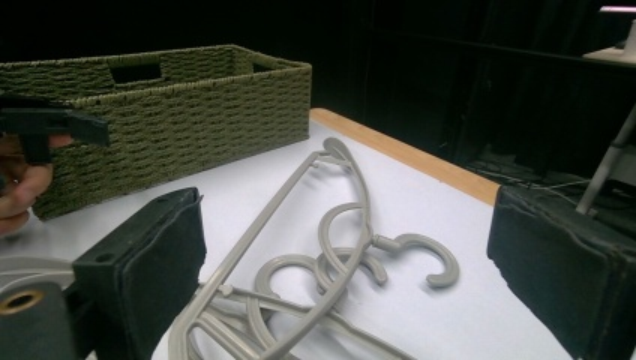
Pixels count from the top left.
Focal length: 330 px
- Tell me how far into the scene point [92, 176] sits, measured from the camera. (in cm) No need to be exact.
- Depth: 36 centimeters.
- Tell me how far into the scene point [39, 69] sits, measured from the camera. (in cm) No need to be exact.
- Depth: 48 centimeters.
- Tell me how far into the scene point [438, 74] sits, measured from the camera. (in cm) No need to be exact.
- Depth: 148 centimeters.
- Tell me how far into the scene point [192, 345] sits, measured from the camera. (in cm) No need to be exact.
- Depth: 23 centimeters.
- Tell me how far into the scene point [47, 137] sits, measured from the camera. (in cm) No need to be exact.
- Depth: 29 centimeters.
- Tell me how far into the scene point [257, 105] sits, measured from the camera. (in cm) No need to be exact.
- Depth: 47 centimeters.
